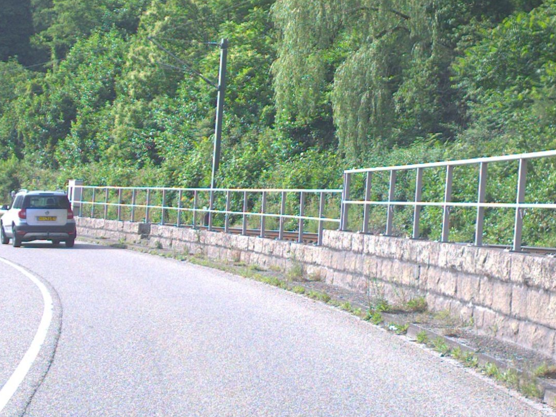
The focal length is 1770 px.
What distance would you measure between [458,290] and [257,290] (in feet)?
25.8

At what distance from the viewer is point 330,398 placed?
13.7 m

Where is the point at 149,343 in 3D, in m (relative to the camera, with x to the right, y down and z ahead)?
(-1.36, 1.43, 18.75)

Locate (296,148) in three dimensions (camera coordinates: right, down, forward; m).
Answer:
(0.72, -2.38, 70.62)

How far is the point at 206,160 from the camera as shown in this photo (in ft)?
253

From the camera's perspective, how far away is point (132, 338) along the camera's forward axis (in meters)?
19.4

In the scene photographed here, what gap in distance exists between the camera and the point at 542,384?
14.0m

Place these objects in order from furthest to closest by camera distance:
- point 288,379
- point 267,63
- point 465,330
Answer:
point 267,63, point 465,330, point 288,379

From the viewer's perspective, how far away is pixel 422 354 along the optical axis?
58.2 feet

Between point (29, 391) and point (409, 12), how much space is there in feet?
176

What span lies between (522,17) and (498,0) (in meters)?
1.45

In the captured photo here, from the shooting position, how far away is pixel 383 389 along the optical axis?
1443cm

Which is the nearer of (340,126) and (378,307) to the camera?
(378,307)

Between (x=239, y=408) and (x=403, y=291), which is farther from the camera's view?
(x=403, y=291)

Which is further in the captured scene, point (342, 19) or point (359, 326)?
point (342, 19)

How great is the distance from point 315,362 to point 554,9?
1554 inches

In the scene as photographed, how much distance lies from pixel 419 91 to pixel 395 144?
4443 mm

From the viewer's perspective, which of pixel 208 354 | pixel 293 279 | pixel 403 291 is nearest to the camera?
pixel 208 354

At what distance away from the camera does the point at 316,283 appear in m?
30.2

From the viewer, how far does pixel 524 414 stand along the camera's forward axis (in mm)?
12786

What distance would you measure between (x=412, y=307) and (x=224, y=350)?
5.46 m

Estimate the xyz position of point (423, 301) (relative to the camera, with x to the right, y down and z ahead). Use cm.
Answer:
(189, 120, 2299)

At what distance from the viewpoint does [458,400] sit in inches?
535
